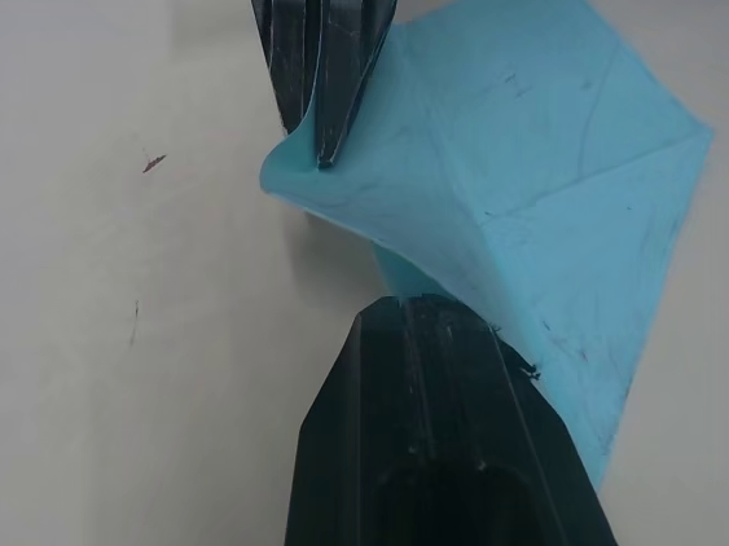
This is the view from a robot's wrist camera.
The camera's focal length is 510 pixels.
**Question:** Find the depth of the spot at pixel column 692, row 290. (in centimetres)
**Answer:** That's 10 centimetres.

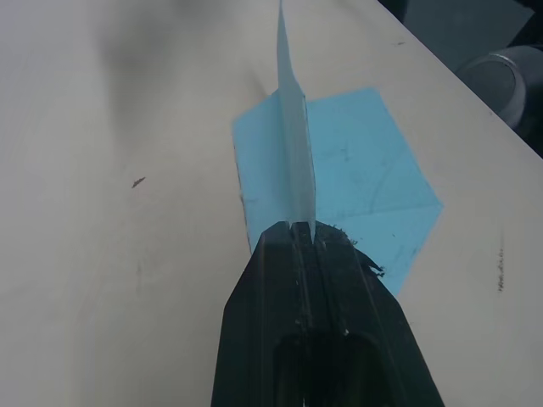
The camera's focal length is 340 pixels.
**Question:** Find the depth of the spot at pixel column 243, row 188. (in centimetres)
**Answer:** That's 15 centimetres.

